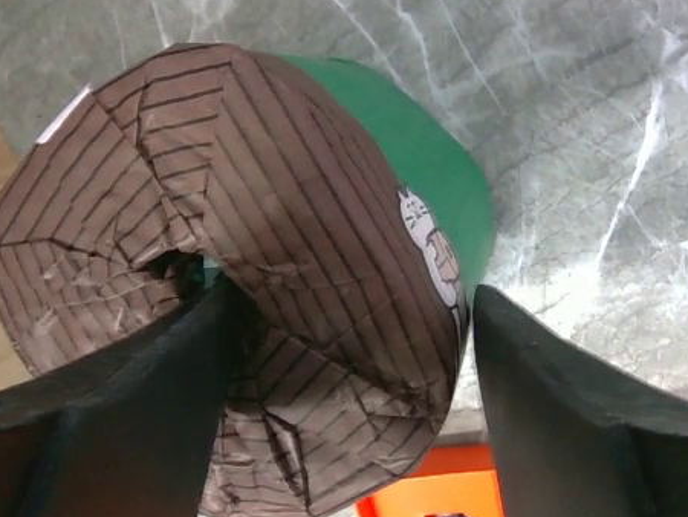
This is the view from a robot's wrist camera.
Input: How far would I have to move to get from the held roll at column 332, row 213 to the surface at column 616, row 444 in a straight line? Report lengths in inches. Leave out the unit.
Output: 2.7
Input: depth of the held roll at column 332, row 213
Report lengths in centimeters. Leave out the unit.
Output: 11.7
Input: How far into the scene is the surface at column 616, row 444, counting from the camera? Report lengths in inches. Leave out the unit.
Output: 2.4
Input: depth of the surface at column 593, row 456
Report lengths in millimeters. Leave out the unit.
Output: 67
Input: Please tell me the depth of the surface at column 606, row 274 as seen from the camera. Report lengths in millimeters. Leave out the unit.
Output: 214
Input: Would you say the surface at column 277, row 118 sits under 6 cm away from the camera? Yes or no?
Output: no
